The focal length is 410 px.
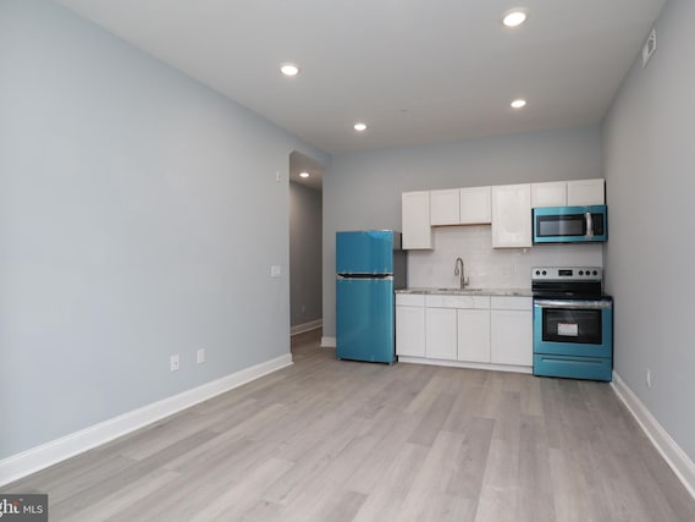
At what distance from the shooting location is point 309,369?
470 centimetres

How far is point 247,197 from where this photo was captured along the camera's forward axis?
13.9ft

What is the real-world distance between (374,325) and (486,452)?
2.51 meters

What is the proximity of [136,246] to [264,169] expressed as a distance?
1.84 metres

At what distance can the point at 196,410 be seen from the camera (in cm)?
339

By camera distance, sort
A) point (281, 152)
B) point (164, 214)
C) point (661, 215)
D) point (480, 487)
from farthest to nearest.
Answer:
point (281, 152) → point (164, 214) → point (661, 215) → point (480, 487)

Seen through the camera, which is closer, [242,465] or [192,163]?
[242,465]

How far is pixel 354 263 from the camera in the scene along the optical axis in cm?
510

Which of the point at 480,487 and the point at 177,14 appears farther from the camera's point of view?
the point at 177,14

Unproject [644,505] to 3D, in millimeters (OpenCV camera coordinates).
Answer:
(1443, 1188, 1972)

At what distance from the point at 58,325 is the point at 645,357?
3973mm

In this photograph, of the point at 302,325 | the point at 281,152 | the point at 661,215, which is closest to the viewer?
the point at 661,215

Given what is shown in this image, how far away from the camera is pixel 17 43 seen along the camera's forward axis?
93.3 inches

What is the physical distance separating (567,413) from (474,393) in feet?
2.64

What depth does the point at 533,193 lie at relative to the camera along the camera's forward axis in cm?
460

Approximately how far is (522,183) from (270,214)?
2.96 m

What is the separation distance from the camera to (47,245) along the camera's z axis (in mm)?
2491

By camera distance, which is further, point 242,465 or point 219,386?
point 219,386

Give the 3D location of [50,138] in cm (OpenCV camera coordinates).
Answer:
(-180, -74, 252)

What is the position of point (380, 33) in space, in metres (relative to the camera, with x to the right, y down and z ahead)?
(0.23, -1.61, 2.90)

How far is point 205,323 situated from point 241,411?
2.77ft

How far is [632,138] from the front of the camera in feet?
10.6

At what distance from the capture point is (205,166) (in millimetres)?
3701
